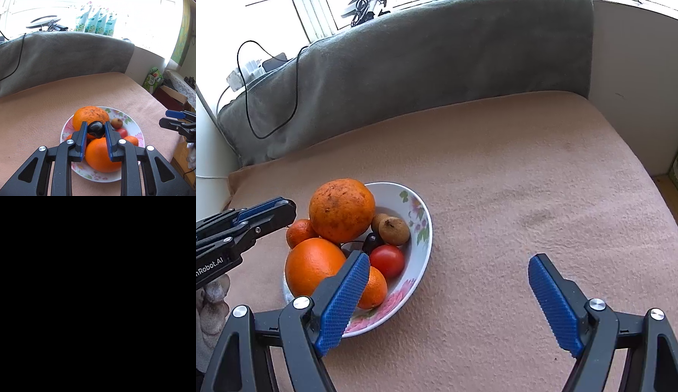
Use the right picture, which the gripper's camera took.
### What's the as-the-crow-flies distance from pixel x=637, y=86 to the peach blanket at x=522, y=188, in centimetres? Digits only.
35.6

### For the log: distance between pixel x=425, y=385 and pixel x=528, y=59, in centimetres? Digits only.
41.9

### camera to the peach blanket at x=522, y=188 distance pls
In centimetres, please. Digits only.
24.0

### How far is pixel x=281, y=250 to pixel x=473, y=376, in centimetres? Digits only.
30.0

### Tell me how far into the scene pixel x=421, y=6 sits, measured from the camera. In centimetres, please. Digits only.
26.2

